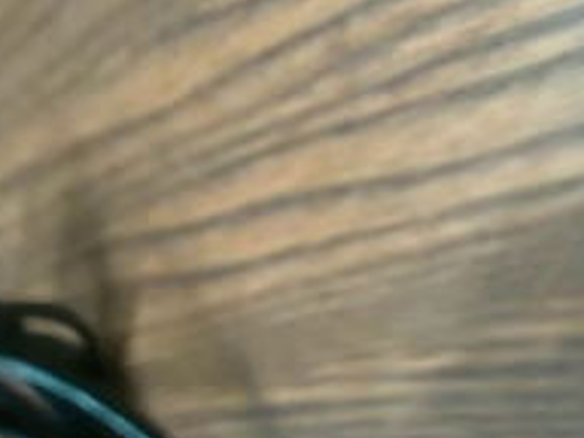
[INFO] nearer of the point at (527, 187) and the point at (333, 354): the point at (527, 187)
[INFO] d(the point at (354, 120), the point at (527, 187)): 32 mm
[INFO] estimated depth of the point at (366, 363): 172 mm
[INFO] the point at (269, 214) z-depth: 177 mm
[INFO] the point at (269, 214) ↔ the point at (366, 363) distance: 32 mm
